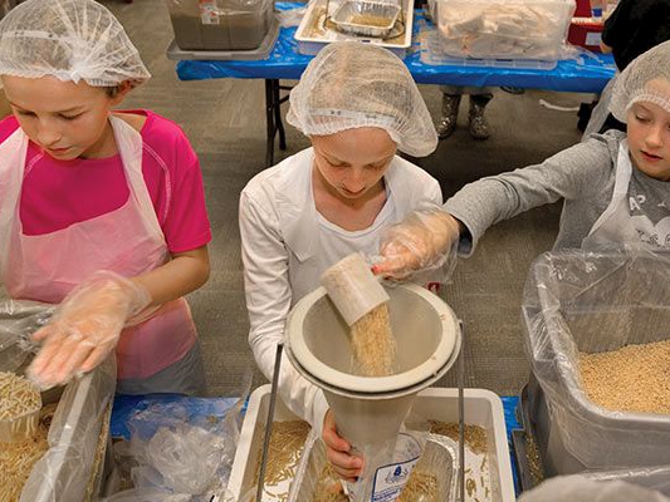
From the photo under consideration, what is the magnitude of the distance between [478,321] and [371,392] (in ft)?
6.21

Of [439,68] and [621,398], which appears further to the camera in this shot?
[439,68]

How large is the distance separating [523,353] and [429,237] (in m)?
1.51

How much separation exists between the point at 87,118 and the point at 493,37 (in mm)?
1818

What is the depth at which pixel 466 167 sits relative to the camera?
3.48 meters

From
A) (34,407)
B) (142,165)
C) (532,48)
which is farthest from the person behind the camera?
(532,48)

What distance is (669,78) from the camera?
3.99 ft

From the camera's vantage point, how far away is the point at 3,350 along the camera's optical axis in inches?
44.0

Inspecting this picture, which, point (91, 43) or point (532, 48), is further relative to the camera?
point (532, 48)

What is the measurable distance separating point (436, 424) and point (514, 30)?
72.4 inches

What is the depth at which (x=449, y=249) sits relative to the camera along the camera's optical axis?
43.0 inches

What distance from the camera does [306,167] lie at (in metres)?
1.24

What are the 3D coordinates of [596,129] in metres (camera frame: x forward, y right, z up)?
(1.71, 0.73, 0.34)

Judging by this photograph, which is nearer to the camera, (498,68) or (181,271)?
(181,271)

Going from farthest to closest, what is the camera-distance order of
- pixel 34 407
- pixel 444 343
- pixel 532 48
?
pixel 532 48, pixel 34 407, pixel 444 343

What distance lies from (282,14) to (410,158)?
0.92m

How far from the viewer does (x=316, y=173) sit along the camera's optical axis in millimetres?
1256

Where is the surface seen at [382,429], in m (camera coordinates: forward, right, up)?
(0.85, 0.06, -0.24)

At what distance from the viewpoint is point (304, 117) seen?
1079 mm

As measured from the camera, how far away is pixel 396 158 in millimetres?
1291

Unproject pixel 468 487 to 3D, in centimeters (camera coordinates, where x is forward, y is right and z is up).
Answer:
(104, 22, -40)

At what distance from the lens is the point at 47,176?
1.24 metres

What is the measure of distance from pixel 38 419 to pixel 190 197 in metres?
0.51
